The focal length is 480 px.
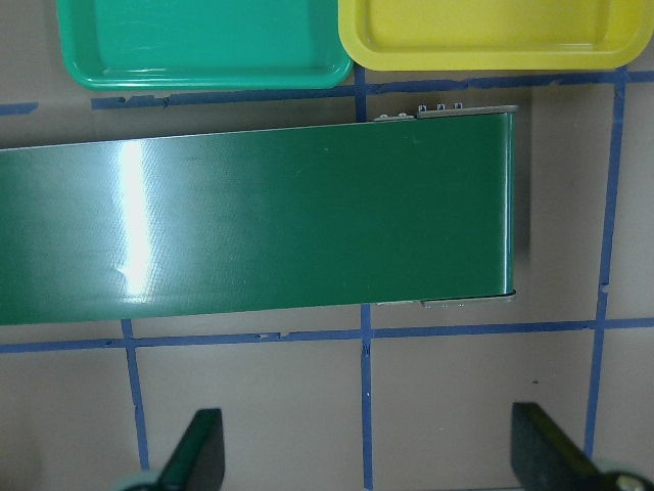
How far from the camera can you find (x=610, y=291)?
47.3 centimetres

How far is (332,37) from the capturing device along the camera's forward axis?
0.415 m

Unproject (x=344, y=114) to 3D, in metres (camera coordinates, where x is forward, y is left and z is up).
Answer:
(0.437, -0.014, 0.121)

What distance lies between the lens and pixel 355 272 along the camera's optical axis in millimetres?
397

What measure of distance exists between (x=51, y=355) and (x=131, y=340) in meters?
0.088

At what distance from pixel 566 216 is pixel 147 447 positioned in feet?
1.634

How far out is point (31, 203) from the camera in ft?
1.274

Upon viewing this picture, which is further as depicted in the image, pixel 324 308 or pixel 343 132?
pixel 324 308

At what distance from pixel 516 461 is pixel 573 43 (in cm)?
40.1

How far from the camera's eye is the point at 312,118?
43.9cm

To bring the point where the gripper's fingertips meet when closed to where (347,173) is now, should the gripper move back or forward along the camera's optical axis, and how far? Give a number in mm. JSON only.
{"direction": "forward", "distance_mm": 221}

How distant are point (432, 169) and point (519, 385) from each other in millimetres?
265

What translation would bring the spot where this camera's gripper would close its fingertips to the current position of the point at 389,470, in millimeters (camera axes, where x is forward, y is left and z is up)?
(362, -55, -189)

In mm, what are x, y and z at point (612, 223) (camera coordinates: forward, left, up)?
(457, -273, 21)

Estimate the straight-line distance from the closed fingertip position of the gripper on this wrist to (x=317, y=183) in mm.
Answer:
249

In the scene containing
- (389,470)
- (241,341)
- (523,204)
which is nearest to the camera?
(523,204)

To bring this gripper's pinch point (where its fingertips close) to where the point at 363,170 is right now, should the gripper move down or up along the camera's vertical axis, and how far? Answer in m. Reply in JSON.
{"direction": "up", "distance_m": 0.118}

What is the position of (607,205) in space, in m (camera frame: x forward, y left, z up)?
(0.453, -0.266, 0.039)

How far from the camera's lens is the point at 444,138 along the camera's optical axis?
1.225 ft

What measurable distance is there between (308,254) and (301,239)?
0.043 feet

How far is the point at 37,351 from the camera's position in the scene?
0.494m

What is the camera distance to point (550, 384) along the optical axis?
0.496 metres

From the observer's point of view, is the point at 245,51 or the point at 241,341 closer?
the point at 245,51

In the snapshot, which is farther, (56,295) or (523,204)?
(523,204)

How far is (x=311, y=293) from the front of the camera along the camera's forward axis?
1.315ft

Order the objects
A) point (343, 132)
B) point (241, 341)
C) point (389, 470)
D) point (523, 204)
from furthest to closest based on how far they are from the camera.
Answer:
point (389, 470), point (241, 341), point (523, 204), point (343, 132)

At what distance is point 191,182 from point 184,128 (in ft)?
0.278
